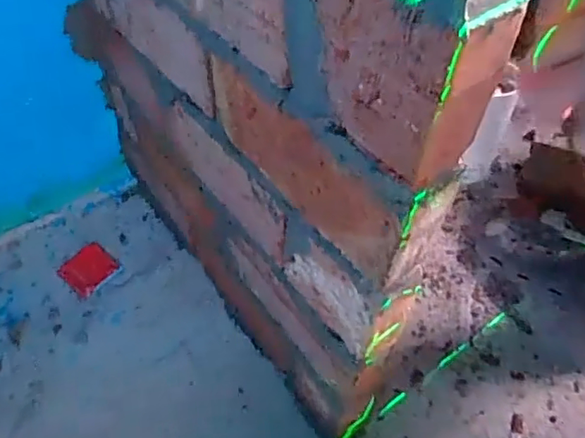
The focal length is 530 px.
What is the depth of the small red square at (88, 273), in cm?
81.7
